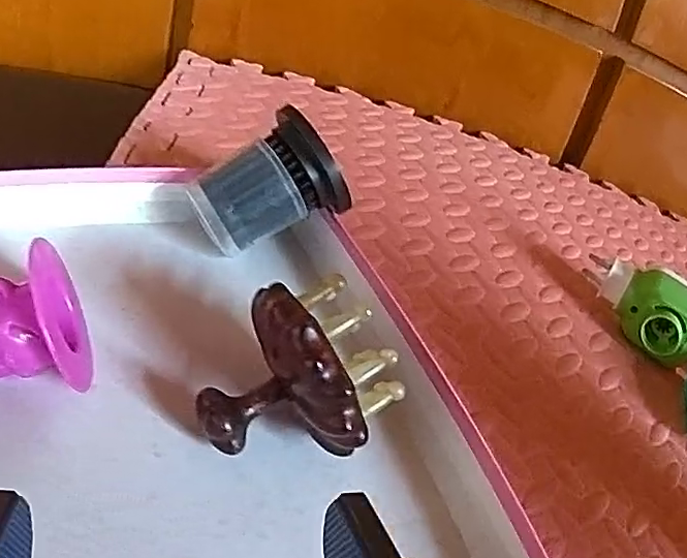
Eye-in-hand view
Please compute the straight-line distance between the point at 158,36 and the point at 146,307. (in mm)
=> approx. 361 mm
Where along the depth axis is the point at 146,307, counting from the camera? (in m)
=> approx. 0.258 m
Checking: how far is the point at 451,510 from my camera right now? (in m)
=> approx. 0.229 m
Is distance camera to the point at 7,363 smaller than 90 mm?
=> no
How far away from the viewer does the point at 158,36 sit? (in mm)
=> approx. 525 mm
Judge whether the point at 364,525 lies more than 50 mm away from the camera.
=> yes
